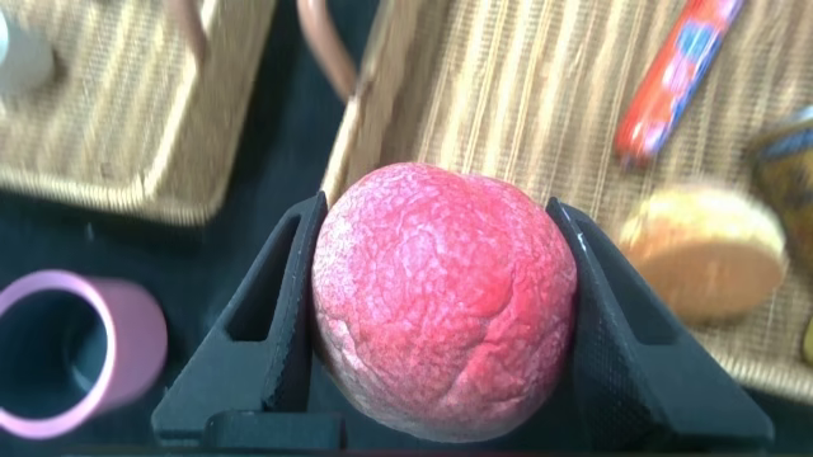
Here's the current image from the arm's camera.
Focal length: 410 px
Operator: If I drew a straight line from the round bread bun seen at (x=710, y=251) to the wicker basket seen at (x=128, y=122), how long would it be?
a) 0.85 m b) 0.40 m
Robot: b) 0.40 m
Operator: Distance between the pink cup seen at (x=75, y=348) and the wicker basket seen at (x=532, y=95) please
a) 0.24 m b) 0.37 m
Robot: b) 0.37 m
